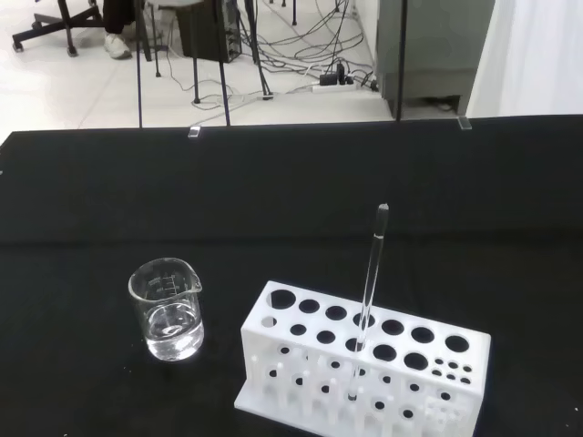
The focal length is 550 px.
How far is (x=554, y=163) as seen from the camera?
0.924 m

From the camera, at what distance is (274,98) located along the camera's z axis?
2.886 metres

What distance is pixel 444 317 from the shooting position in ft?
2.181

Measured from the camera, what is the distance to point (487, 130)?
3.342 ft

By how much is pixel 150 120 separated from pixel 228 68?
0.706 m

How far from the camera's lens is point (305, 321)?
1.791 feet

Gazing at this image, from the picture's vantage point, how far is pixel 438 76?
2571 millimetres

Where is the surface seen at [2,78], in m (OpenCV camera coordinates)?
(-1.638, -0.792, 3.153)

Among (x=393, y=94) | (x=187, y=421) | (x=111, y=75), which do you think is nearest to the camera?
(x=187, y=421)

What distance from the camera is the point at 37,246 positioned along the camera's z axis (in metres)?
0.795

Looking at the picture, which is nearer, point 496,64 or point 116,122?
point 496,64

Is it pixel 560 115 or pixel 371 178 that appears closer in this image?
pixel 371 178

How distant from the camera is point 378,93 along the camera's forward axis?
2.894m

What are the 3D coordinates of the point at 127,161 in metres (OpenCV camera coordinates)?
(-0.288, -0.101, 0.970)

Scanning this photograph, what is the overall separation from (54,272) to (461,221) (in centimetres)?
56.9

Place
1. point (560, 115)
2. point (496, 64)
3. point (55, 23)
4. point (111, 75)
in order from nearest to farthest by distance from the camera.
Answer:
point (560, 115)
point (496, 64)
point (111, 75)
point (55, 23)

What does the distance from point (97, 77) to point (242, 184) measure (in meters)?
2.547

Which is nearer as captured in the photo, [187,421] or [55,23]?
[187,421]

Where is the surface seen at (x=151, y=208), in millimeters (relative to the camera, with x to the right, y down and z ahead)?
(-219, -16, 858)

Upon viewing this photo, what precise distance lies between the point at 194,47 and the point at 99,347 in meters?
2.348

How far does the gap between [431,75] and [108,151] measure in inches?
75.34

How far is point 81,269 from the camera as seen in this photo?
29.59 inches

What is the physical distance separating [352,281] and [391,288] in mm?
49
